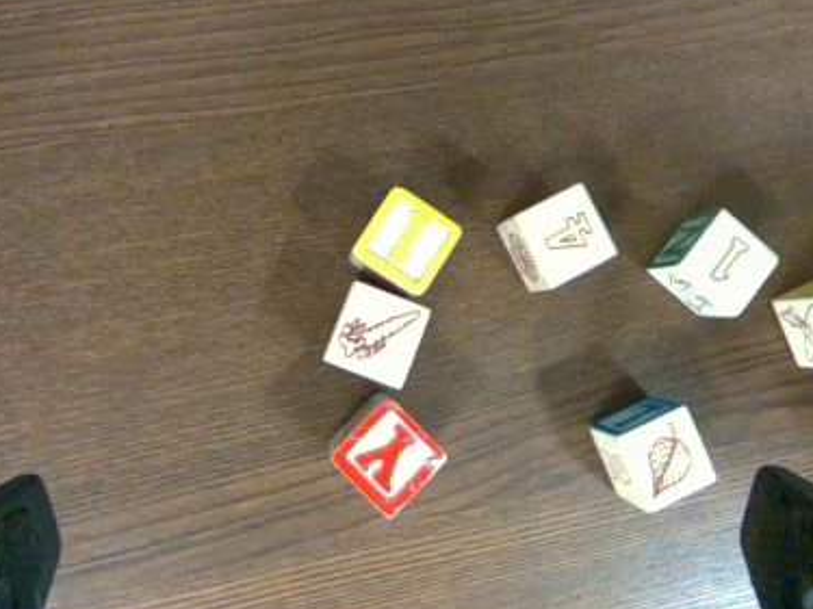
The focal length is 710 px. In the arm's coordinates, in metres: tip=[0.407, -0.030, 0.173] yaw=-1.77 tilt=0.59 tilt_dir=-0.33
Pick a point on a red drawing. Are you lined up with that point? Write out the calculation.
Red drawing: pixel (356, 345)
Where the gripper would land: (362, 410)
Error right in the picture ≈ -0.002 m
Error up in the picture ≈ 0.022 m
Picture right, in the arm's axes = (cos(yaw), sin(yaw)) = (cos(-1.77), sin(-1.77)) = (-0.198, -0.980)
Picture up, in the arm's axes = (-sin(yaw), cos(yaw)) = (0.980, -0.198)
Move = error right · picture right + error up · picture up = -0.002 · (-0.198, -0.980) + 0.022 · (0.980, -0.198) = (0.022, -0.002) m
Target = tip + move = (0.407, -0.030) + (0.022, -0.002) = (0.429, -0.032) m
Length of the move = √(0.022² + (-0.002)²) = 0.022 m
Lined up (within 0.02 m)? 0.022 ≥ 0.02, so no
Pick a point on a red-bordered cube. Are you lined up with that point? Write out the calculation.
Red-bordered cube: pixel (386, 454)
Where the gripper would land: (362, 410)
Error right in the picture ≈ 0.009 m
Error up in the picture ≈ -0.014 m
Picture right, in the arm's axes = (cos(yaw), sin(yaw)) = (cos(-1.77), sin(-1.77)) = (-0.198, -0.980)
Picture up, in the arm's axes = (-sin(yaw), cos(yaw)) = (0.980, -0.198)
Move = error right · picture right + error up · picture up = 0.009 · (-0.198, -0.980) + (-0.014) · (0.980, -0.198) = (-0.016, -0.006) m
Target = tip + move = (0.407, -0.030) + (-0.016, -0.006) = (0.391, -0.036) m
Length of the move = √((-0.016)² + (-0.006)²) = 0.017 m
Lined up (within 0.02 m)? 0.017 < 0.02, so yes
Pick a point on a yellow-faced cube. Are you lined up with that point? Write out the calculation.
Yellow-faced cube: pixel (406, 245)
Where the gripper would land: (362, 410)
Error right in the picture ≈ 0.015 m
Error up in the picture ≈ 0.058 m
Picture right, in the arm's axes = (cos(yaw), sin(yaw)) = (cos(-1.77), sin(-1.77)) = (-0.198, -0.980)
Picture up, in the arm's axes = (-sin(yaw), cos(yaw)) = (0.980, -0.198)
Move = error right · picture right + error up · picture up = 0.015 · (-0.198, -0.980) + 0.058 · (0.980, -0.198) = (0.054, -0.026) m
Target = tip + move = (0.407, -0.030) + (0.054, -0.026) = (0.461, -0.056) m
Length of the move = √(0.054² + (-0.026)²) = 0.060 m
Lined up (within 0.02 m)? 0.060 ≥ 0.02, so no
